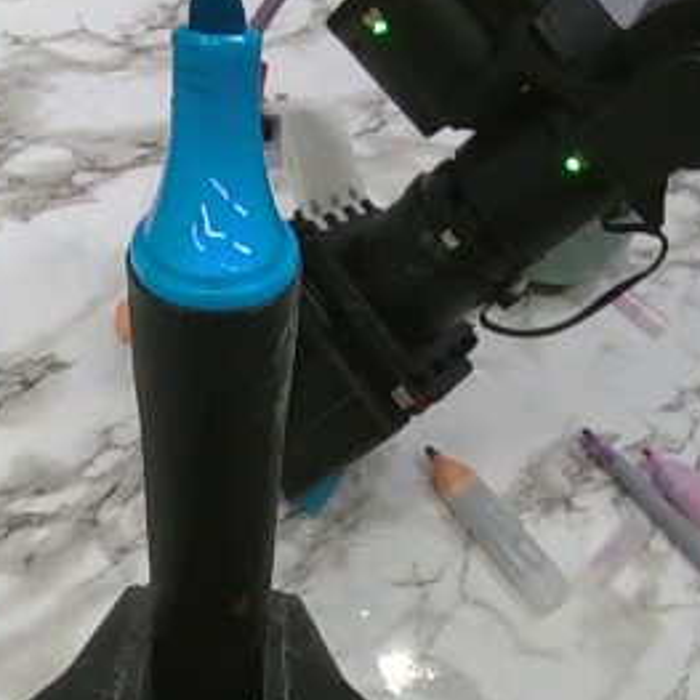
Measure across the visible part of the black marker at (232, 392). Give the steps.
Physical size ≈ 1.5 cm
Opposite edges: (137, 392), (286, 392)
Size in pixels = 286 - 137 = 149 px
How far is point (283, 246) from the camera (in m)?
0.097
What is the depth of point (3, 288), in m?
0.537
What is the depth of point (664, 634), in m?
0.525
